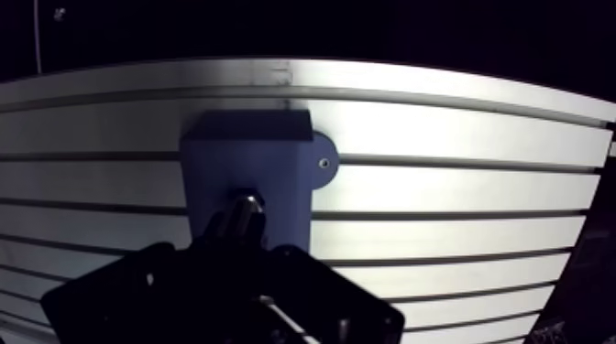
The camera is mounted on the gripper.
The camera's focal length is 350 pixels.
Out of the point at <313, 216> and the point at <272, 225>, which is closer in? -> The point at <272, 225>
